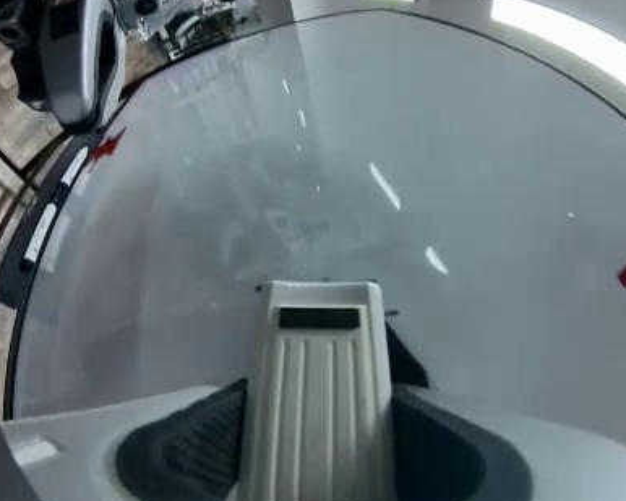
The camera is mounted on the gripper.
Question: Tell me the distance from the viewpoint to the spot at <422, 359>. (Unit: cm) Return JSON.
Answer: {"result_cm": 10.9}

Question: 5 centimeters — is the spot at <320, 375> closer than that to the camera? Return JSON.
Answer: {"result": false}

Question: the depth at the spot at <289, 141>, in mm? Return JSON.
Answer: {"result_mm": 231}

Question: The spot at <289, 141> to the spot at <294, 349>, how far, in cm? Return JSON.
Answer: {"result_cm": 20.5}

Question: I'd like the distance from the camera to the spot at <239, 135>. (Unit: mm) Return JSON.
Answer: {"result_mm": 260}

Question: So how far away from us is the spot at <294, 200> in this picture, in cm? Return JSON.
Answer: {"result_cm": 18.2}

